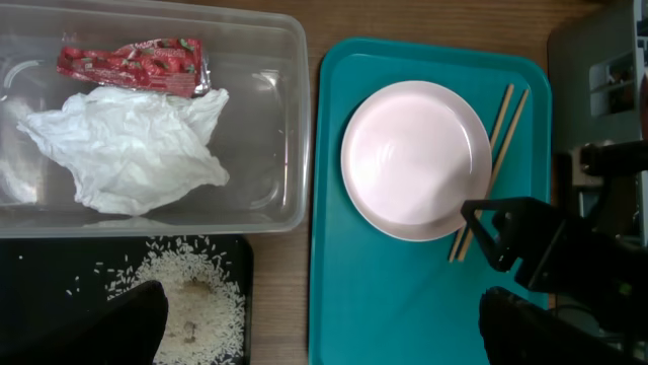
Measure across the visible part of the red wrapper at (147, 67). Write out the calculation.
True size ≈ 13.2 cm
Edge pixels: (57, 67), (204, 67)
Apparent size = 204 - 57 = 147 px
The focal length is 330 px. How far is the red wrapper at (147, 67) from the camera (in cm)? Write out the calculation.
Distance = focal length × true size / apparent size = 330 × 13.2 / 147 = 29.6 cm
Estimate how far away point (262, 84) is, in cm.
37.6
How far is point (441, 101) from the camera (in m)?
0.405
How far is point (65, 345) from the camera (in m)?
0.060
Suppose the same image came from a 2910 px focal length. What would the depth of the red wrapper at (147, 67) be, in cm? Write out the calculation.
Distance = focal length × true size / apparent size = 2910 × 13.2 / 147 = 261.3 cm
